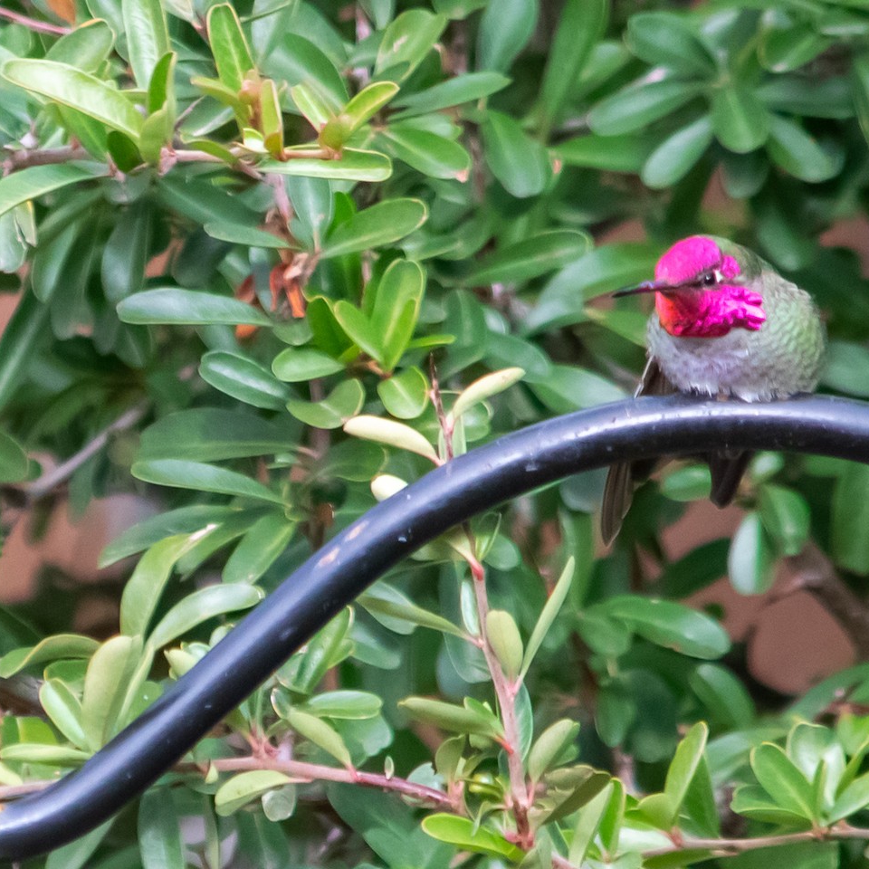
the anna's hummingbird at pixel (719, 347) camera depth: 41 cm.
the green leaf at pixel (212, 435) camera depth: 39 cm.
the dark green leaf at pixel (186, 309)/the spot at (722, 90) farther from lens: The spot at (722, 90).
